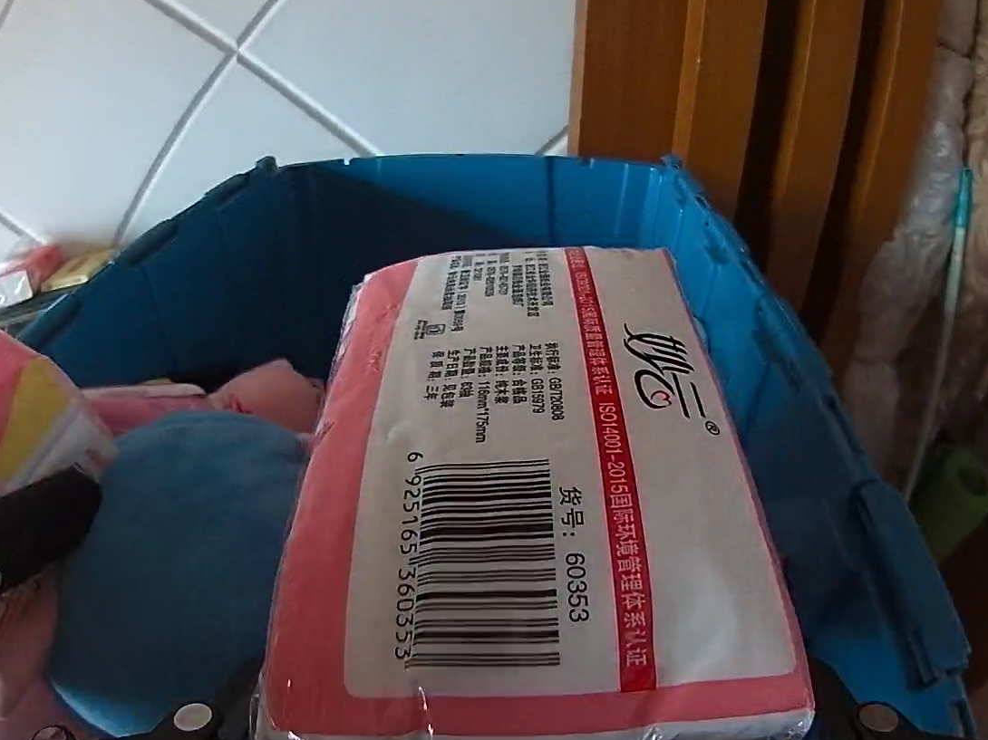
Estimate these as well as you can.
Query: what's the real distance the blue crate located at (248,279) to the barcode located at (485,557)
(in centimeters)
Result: 44.0 centimeters
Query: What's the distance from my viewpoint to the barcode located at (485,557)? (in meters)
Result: 0.080 meters
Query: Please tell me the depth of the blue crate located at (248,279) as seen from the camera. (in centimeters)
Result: 41.4 centimeters
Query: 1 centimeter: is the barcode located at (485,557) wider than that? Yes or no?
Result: Yes
